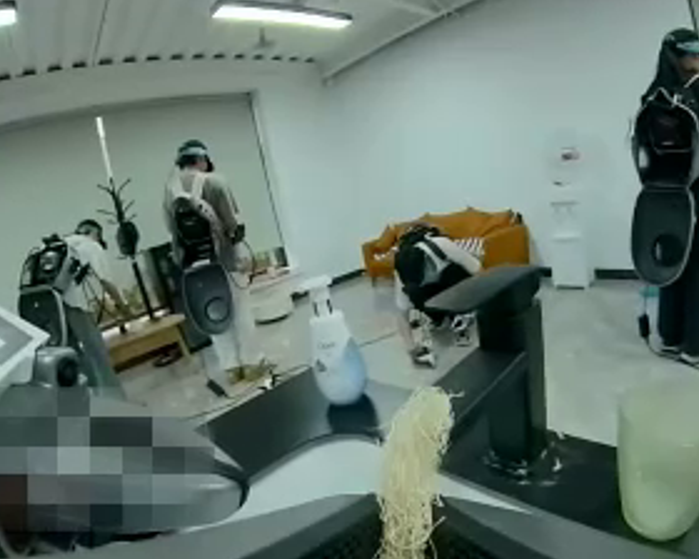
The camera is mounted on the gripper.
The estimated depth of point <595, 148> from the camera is nine feet.
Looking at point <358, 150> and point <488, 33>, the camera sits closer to point <488, 33>.
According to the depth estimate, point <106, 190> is eleven feet from the camera.
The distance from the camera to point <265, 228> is fifteen feet.
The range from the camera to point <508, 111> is ten feet.
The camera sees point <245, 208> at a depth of fourteen feet.
